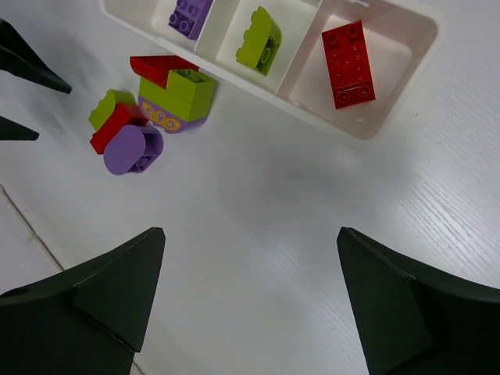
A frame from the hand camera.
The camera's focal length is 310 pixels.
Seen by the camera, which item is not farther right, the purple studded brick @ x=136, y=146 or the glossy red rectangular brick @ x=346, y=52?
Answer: the purple studded brick
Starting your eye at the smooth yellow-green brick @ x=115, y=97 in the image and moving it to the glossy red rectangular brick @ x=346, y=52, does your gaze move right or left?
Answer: right
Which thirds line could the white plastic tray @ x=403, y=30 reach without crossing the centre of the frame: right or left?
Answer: right
